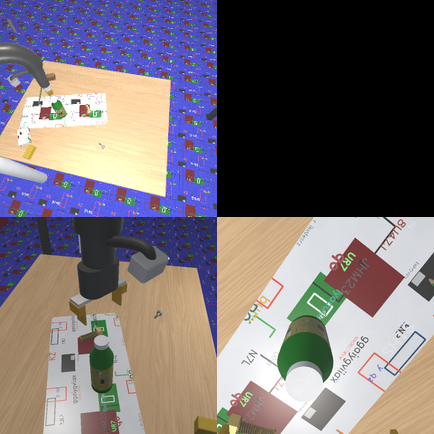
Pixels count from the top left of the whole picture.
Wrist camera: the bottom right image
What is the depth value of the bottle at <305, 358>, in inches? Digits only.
9.2
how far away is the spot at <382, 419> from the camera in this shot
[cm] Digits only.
41.3
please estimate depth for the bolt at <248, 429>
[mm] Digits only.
382
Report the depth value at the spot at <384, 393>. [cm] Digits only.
40.4
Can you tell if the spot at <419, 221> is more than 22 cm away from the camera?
yes
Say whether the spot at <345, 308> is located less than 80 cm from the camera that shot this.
yes
